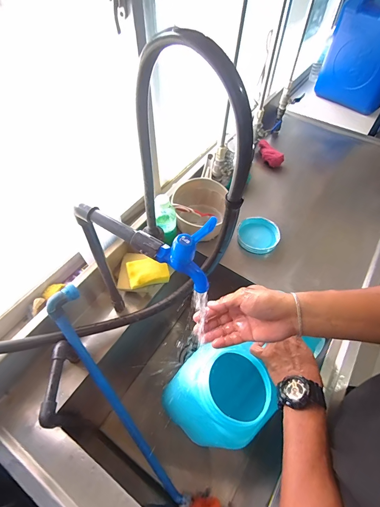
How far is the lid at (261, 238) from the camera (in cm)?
81.7
